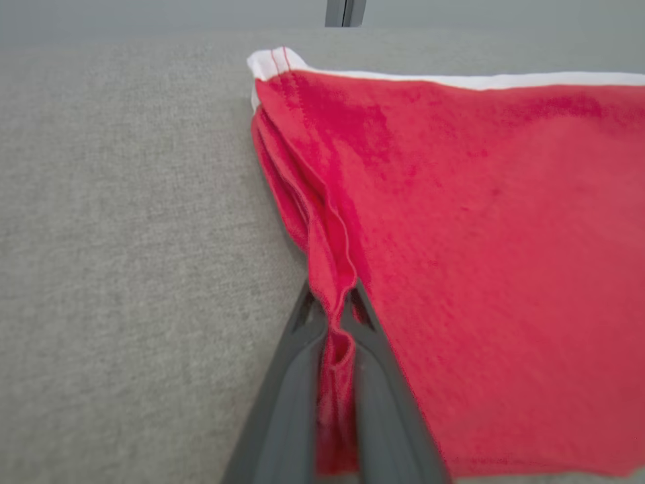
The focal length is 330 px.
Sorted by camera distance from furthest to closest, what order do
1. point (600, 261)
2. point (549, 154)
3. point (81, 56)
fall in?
point (81, 56) > point (549, 154) > point (600, 261)

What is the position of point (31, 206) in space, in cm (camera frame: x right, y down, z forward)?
(-9.7, -1.2, 11.1)

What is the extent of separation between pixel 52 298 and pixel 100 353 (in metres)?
0.023

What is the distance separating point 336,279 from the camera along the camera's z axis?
9.4cm

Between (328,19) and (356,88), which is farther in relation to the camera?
(328,19)

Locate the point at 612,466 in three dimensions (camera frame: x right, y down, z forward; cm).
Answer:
(8.2, 6.3, 8.0)

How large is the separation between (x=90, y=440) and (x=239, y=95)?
0.145 meters

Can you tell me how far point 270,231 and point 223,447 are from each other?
0.065 metres

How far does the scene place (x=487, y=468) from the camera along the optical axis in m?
0.079

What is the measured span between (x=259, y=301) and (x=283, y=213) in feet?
0.104

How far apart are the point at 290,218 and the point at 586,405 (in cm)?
10.8

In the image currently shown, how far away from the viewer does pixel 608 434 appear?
0.084m

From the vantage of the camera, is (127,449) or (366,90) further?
(366,90)

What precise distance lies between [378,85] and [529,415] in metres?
0.130

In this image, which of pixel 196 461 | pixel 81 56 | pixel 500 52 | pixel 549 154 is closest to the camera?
pixel 196 461

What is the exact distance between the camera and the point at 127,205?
0.115m

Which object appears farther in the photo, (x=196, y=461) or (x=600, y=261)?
(x=600, y=261)

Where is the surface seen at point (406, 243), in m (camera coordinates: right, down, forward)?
(0.030, 0.001, 0.113)

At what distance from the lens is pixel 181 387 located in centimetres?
8.4

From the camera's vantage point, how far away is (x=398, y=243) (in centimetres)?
11.3

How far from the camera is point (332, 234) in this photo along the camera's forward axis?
0.107 meters

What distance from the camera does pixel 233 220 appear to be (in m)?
0.115

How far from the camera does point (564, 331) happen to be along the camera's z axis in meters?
0.100
